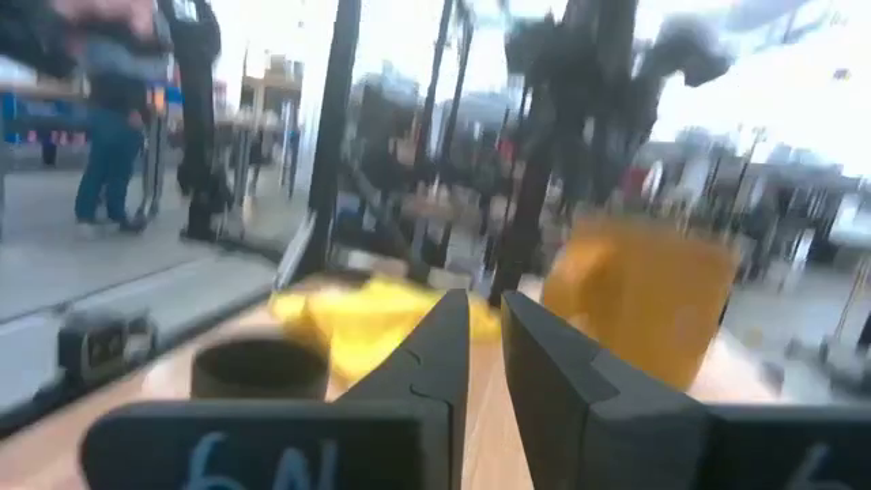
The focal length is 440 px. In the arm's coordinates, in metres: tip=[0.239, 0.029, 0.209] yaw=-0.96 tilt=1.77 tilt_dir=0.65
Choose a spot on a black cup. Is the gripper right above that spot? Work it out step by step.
Black cup: at (255, 368)
Going straight down, the gripper lands: below the picture
Offset right in the picture ≈ -0.105 m
Offset up in the picture ≈ 0.160 m
Picture right, in the arm's axes = (cos(yaw), sin(yaw)) = (cos(-0.96), sin(-0.96)) = (0.574, -0.819)
Picture up, in the arm's axes = (-sin(yaw), cos(yaw)) = (0.819, 0.574)
Move = offset right × picture right + offset up × picture up = -0.105 × (0.574, -0.819) + 0.160 × (0.819, 0.574) = (0.071, 0.178) m
Target = tip + move = (0.239, 0.029) + (0.071, 0.178) = (0.310, 0.207) m
Distance to move = √(0.071² + 0.178²) = 0.192 m
Lined up (within 0.02 m)? 0.192 ≥ 0.02, so no
